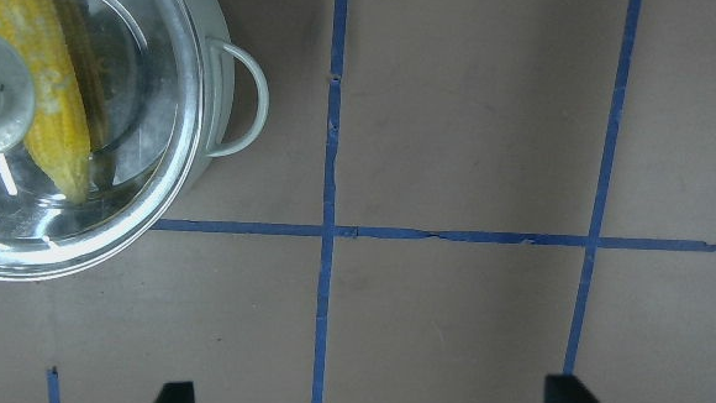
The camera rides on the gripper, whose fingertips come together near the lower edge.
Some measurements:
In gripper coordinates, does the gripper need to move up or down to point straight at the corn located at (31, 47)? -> up
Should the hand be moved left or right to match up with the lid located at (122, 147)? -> left
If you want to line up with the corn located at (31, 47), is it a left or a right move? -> left
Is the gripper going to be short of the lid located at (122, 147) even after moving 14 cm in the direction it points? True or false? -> true
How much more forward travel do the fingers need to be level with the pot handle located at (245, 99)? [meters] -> approximately 0.318 m
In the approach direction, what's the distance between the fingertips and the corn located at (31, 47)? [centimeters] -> approximately 21.8 cm
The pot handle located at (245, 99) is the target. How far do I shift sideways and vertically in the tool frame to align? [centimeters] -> left 7.8 cm, then up 9.8 cm
